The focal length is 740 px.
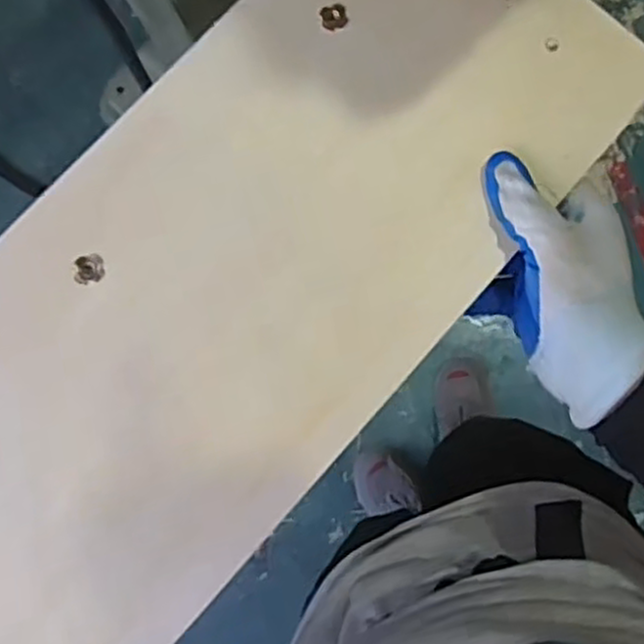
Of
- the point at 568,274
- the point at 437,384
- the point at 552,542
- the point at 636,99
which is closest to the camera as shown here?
the point at 568,274

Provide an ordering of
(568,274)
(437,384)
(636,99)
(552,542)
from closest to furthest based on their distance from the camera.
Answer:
(568,274)
(636,99)
(552,542)
(437,384)

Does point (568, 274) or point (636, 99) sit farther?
point (636, 99)

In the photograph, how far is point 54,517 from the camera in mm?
430

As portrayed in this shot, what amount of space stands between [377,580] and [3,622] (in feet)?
0.871

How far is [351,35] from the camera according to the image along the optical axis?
1.394ft

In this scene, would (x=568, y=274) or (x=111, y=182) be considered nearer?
(x=568, y=274)

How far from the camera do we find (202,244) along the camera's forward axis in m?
0.429

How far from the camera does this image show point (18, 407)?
0.428 meters

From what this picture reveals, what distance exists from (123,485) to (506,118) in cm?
29.8

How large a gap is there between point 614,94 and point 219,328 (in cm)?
26.7

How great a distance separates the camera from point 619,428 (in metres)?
0.383

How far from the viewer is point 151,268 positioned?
1.399ft

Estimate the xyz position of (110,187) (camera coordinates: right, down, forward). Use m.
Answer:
(-0.118, -0.078, 0.419)

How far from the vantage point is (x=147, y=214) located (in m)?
0.424

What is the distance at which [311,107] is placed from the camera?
1.398 feet

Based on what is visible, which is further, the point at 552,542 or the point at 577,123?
the point at 552,542

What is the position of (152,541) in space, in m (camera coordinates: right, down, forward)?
(-0.089, 0.114, 0.424)

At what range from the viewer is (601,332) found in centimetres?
36.7

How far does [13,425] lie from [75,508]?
5.7 centimetres

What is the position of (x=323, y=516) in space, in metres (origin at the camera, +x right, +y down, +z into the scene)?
(0.008, 0.341, 1.410)

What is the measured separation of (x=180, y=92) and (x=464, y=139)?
0.167 metres

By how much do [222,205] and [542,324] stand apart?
190mm
